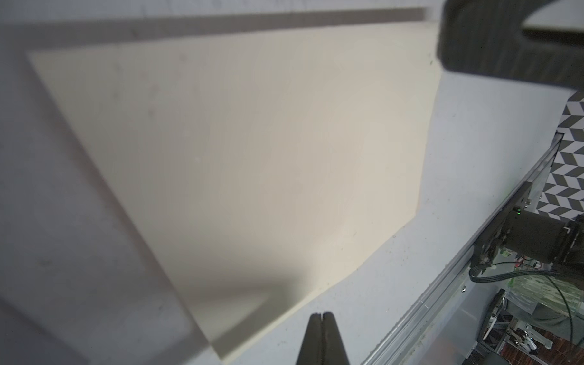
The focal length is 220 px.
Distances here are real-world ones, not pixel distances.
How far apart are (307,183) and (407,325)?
26.7 centimetres

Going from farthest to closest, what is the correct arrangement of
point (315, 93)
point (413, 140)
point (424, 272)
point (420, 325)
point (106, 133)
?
point (420, 325), point (424, 272), point (413, 140), point (315, 93), point (106, 133)

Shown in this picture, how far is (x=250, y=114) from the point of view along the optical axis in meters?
0.065

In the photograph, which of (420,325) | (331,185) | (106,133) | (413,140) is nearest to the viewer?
(106,133)

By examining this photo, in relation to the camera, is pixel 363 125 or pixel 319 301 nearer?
pixel 363 125

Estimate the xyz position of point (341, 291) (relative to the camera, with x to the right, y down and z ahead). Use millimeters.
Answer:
(33, 67, 142)

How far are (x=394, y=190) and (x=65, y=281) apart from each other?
14.5cm

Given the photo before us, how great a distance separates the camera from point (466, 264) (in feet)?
1.041

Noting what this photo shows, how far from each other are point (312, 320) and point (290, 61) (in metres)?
0.085

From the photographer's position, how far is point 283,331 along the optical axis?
12.6cm

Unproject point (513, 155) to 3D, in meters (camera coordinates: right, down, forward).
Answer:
(0.302, -0.034, 0.285)

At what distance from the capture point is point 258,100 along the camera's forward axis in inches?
2.54

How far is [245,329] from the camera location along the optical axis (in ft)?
0.356

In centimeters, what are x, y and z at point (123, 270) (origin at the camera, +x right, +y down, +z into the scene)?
(-5.2, 2.6, 6.8)

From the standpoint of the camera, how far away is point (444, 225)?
0.702ft

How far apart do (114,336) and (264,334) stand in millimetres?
70

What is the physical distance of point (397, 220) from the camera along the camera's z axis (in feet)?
0.502

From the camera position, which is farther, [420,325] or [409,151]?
[420,325]

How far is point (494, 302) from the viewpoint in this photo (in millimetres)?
518

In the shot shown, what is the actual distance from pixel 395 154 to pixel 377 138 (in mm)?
22

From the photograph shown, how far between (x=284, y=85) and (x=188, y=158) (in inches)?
1.37

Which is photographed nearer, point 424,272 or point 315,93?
point 315,93

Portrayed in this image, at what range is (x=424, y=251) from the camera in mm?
207
